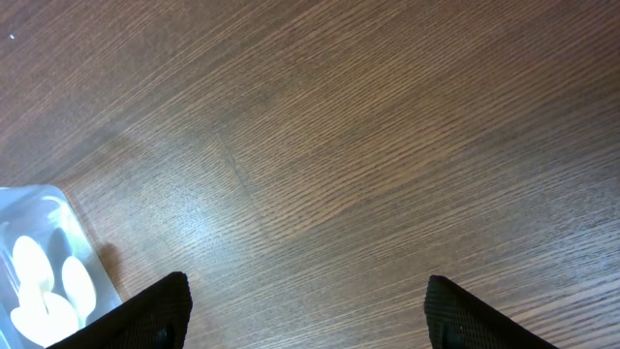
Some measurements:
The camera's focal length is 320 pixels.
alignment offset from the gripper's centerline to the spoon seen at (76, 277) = 8.1 inches to the left, then 5.0 inches down.
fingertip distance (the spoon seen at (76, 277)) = 11.0 inches.
